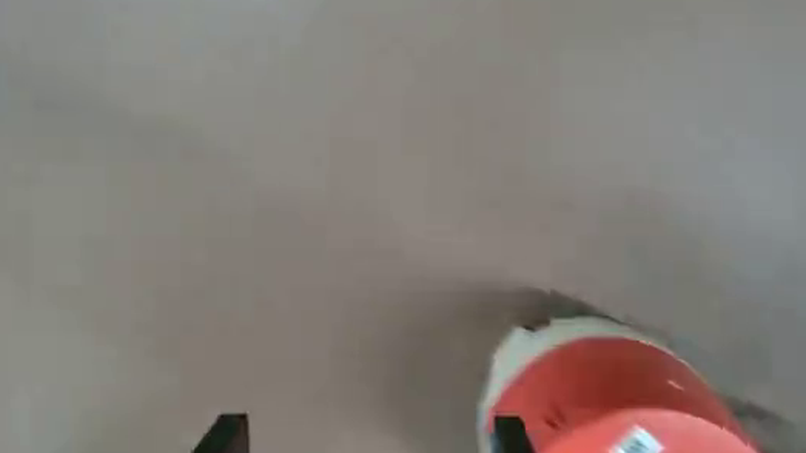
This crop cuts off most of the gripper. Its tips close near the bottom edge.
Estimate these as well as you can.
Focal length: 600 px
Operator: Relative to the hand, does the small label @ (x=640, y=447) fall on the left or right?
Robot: Right
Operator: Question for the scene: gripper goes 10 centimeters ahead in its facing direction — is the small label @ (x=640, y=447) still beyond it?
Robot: Yep
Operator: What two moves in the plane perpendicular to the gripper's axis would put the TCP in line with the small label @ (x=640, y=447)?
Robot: 15.0 centimeters right / 10.1 centimeters down
